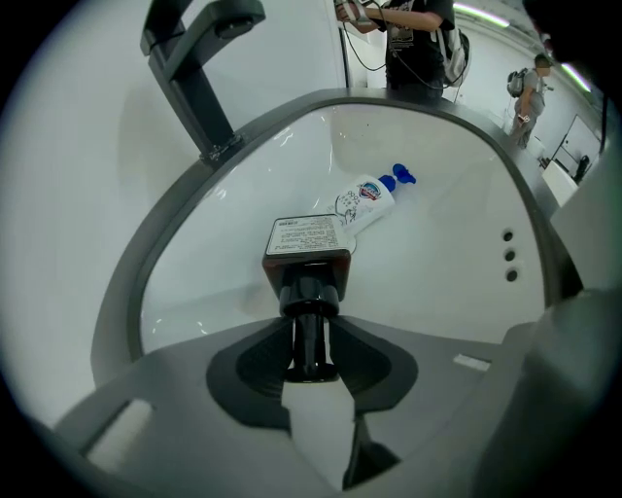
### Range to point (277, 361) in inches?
approx. 3.2 in

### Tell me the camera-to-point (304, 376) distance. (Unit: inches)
approx. 3.3 in

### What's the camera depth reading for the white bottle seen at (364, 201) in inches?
approx. 8.0 in

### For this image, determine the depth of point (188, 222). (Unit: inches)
approx. 4.2 in

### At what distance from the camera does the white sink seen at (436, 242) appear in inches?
approx. 7.1 in

